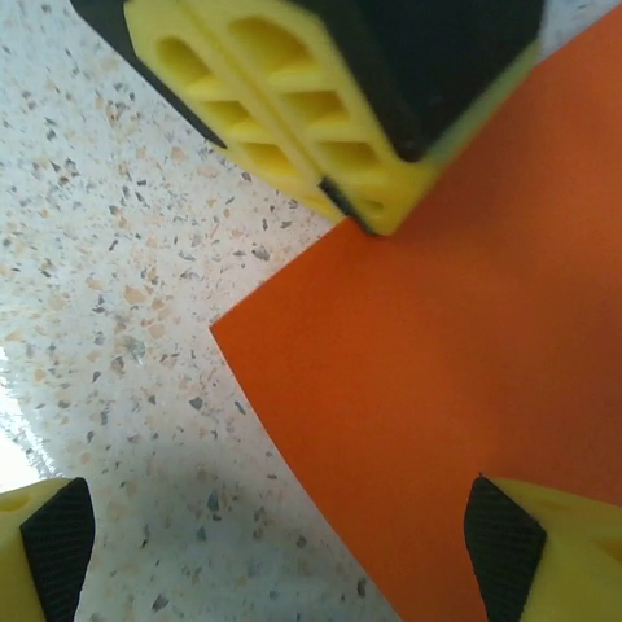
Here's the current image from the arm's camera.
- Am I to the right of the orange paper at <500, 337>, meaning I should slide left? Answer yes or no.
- No.
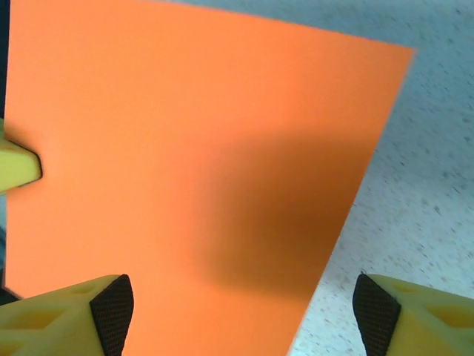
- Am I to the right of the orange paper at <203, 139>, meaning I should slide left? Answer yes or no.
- Yes.
